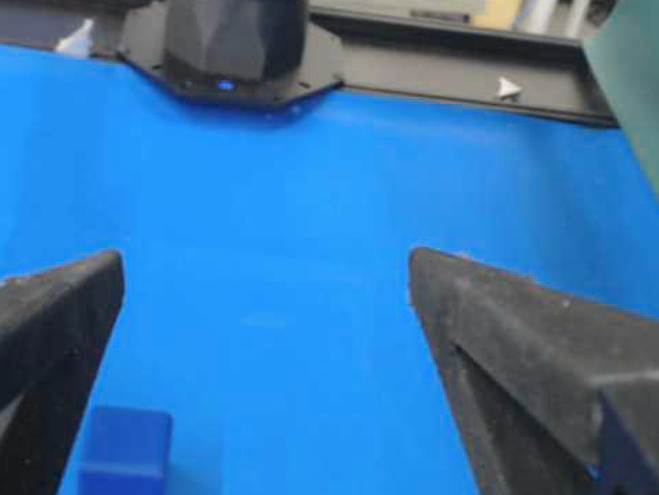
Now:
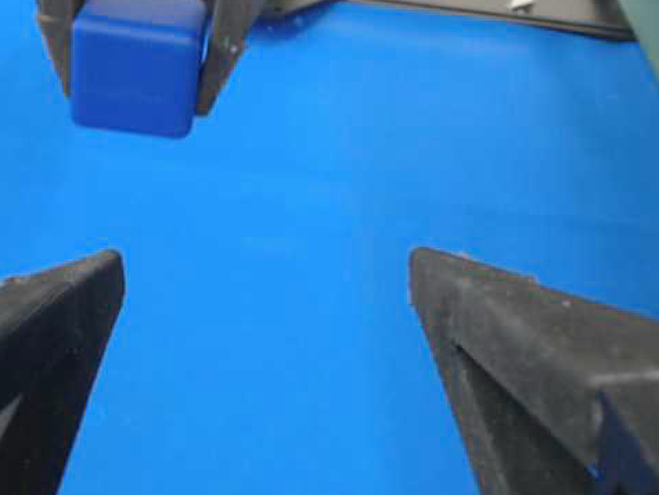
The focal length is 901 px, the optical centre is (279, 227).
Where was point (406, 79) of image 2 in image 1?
[400, 164]
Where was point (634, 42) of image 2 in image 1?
[618, 129]
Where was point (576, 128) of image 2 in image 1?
[564, 211]
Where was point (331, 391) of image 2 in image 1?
[330, 466]
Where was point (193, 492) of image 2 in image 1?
out of view
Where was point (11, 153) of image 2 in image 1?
[21, 234]
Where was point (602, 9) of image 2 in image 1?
[586, 97]
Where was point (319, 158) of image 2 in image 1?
[316, 240]
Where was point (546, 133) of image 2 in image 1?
[535, 216]
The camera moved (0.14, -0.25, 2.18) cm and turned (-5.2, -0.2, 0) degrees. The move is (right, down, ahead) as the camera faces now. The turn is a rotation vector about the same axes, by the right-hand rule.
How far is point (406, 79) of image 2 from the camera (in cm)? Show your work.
Match in image 1: (400, 164)
Lens distortion: small
Without the rotation = (400, 164) rotated by (5.2, 0.2, 0) degrees = (405, 81)
Disparity in y = 81 - 79 = 2 px, too small to triangulate
Estimated depth: about 68.8 cm
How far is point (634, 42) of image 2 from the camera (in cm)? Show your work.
Match in image 1: (618, 129)
Lens distortion: small
Without the rotation = (618, 129) rotated by (5.2, 0.2, 0) degrees = (626, 45)
Disparity in x = 626 - 634 = -8 px, too small to triangulate
Estimated depth: about 78.7 cm
